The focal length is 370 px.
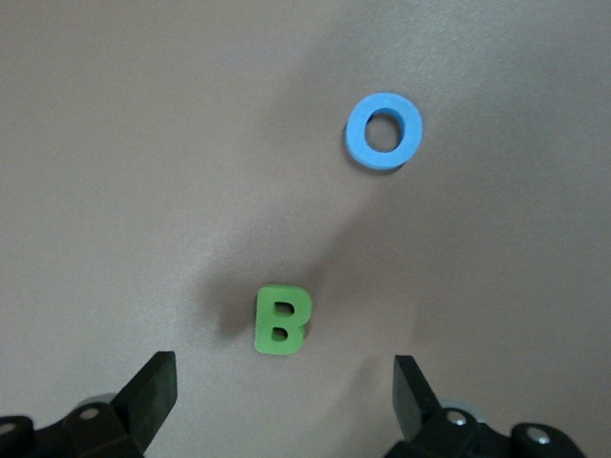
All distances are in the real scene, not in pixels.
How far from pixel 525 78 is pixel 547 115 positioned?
0.019m

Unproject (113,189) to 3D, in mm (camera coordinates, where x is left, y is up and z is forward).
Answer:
(94, 21, 176)

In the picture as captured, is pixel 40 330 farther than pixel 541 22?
Yes

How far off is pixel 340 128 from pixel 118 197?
0.361ft

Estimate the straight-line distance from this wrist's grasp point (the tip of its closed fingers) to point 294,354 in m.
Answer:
0.015

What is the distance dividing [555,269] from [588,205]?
32 mm

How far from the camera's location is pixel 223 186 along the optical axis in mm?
173

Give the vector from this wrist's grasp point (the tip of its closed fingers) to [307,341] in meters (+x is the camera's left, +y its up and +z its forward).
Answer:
(-0.010, 0.011, 0.013)

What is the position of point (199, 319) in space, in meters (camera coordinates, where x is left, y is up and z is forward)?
(0.053, -0.042, 0.179)

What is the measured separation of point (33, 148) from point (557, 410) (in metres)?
0.279

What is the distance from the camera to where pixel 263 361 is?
17.9 centimetres

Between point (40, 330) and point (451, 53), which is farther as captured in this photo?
point (40, 330)

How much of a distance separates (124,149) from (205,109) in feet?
0.143

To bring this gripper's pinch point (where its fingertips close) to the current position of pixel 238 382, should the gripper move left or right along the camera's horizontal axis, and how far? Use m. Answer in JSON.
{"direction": "left", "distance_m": 0.024}

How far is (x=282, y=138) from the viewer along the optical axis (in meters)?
0.170

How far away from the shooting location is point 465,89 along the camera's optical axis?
16.4 centimetres

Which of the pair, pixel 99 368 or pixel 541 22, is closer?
pixel 541 22

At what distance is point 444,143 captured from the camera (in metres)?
0.167

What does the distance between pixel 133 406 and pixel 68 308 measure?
0.094 metres

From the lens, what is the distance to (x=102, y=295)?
7.11 inches

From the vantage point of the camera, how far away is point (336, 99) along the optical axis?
16.8cm

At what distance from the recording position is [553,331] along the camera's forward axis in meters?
0.170

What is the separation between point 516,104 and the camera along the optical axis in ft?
0.537

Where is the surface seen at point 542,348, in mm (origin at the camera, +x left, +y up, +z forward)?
(-109, -54, 171)

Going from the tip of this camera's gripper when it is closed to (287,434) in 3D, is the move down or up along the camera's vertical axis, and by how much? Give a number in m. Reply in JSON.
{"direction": "down", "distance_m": 0.037}
